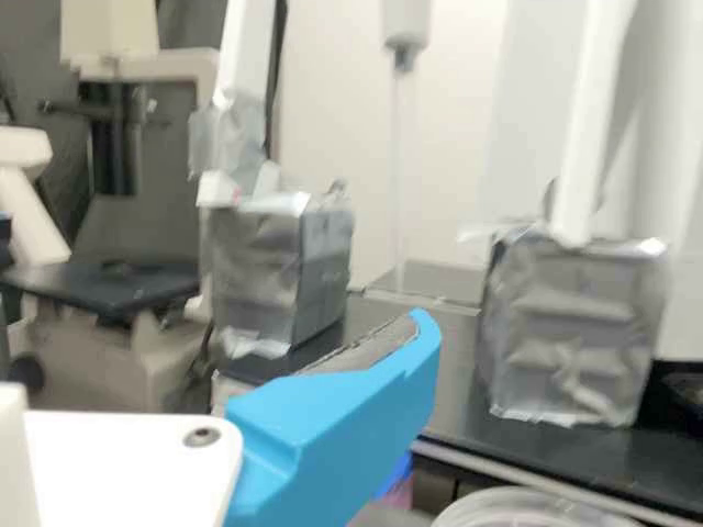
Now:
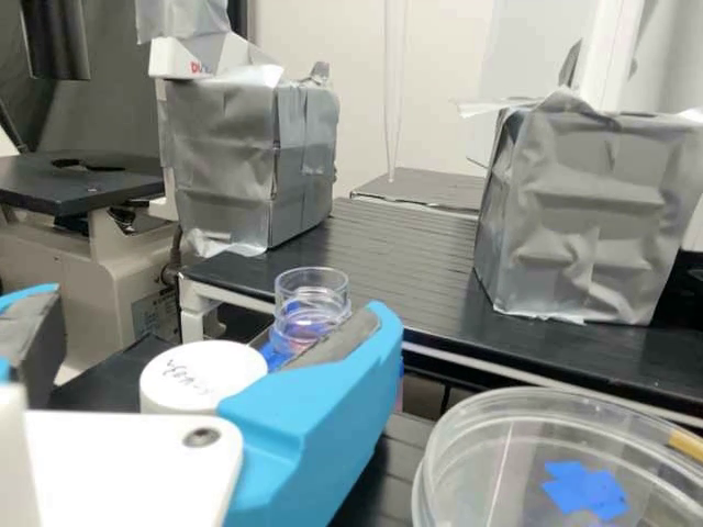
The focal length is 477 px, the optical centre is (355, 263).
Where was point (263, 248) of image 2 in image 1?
[286, 346]
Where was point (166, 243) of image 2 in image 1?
[197, 337]
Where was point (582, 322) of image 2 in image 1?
[569, 425]
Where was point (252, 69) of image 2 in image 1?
[284, 196]
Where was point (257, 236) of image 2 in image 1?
[282, 335]
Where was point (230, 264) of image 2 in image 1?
[256, 366]
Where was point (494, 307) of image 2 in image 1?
[491, 411]
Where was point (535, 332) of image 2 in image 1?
[527, 434]
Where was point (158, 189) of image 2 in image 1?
[194, 288]
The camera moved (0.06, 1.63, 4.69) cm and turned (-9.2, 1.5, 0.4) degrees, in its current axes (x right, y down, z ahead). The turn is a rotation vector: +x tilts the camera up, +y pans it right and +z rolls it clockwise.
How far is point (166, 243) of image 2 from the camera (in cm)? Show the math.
In image 1: (197, 337)
Lens distortion: small
Corrected for the turn = (197, 337) rotated by (9.2, -1.5, -0.4) degrees = (185, 261)
Parallax in x = 185 - 166 = 19 px
Pixels from centre = 185 - 355 = -170 px
Depth = (focal length * move right - pixels from centre * move ahead) / parallax = (477 * 0.06 - (-170) * 4.69) / 19 = (28.62 - (-797.3)) / 19 = 825.92 / 19 = 43.5 cm
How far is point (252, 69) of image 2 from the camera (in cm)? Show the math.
In image 1: (284, 196)
Lens distortion: small
Corrected for the turn = (284, 196) rotated by (9.2, -1.5, -0.4) degrees = (268, 115)
Parallax in y = 115 - 69 = 46 px
Pixels from centre = 115 - 263 = -148 px
Depth = (focal length * move down - pixels from centre * move ahead) / parallax = (477 * 1.63 - (-148) * 4.69) / 46 = (777.51 - (-694.12)) / 46 = 1471.63 / 46 = 32.0 cm
